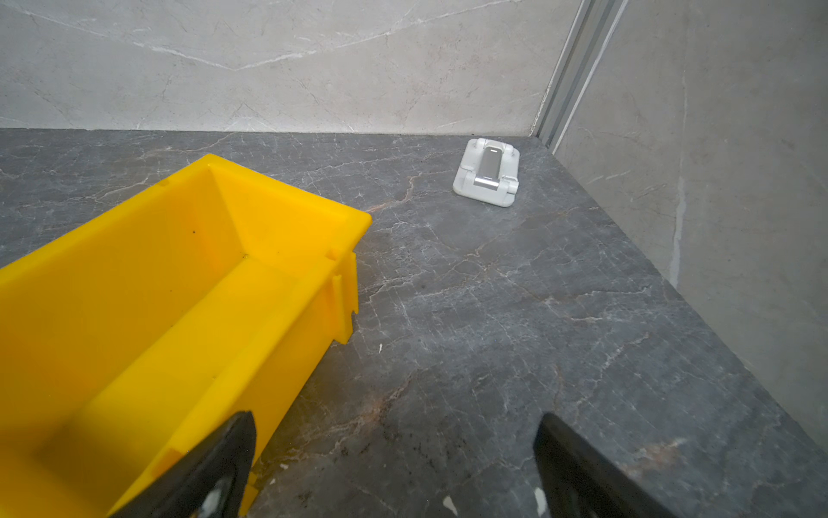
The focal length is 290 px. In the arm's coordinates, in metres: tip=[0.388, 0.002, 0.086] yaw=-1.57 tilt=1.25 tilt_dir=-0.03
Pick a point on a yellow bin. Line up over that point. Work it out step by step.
Yellow bin: at (174, 317)
Going straight down, the gripper lands at: (396, 478)
Gap right in the picture ~ -0.150 m
Gap up in the picture ~ 0.078 m
Picture right, in the arm's axes = (cos(yaw), sin(yaw)) = (cos(-1.57), sin(-1.57)) = (0.001, -1.000)
Picture up, in the arm's axes = (-sin(yaw), cos(yaw)) = (1.000, 0.001)
Move = gap right * picture right + gap up * picture up = -0.150 * (0.001, -1.000) + 0.078 * (1.000, 0.001) = (0.078, 0.150) m
Goal = tip + move = (0.388, 0.002) + (0.078, 0.150) = (0.466, 0.152) m
Distance to move = sqrt(0.078**2 + 0.150**2) = 0.169 m
Lined up before moving (within 0.02 m)? 0.169 >= 0.02, so no
